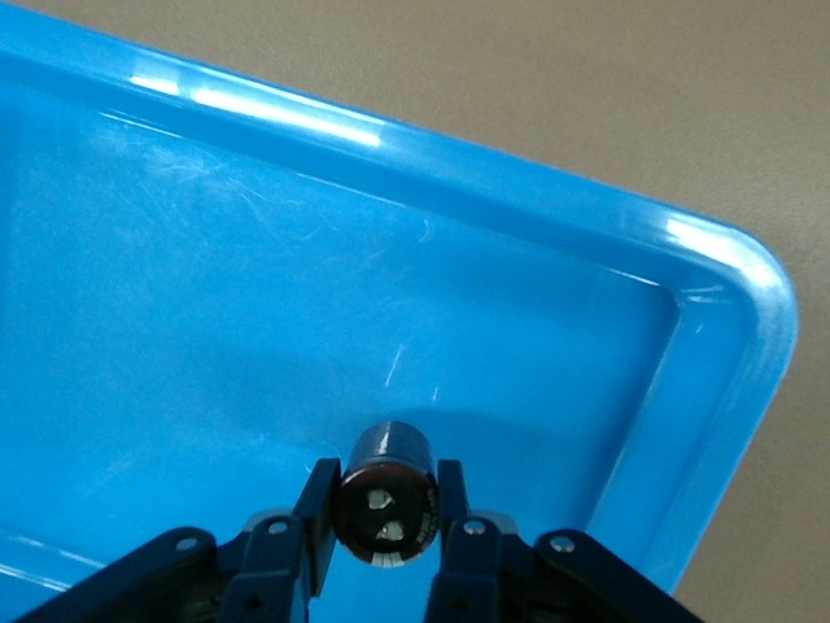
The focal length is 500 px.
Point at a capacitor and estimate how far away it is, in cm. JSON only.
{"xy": [387, 493], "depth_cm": 14.0}
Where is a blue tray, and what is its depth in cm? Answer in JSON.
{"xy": [254, 271], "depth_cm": 19.4}
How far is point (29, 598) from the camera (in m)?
0.23
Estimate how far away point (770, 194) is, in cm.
17.7
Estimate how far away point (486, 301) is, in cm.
19.0
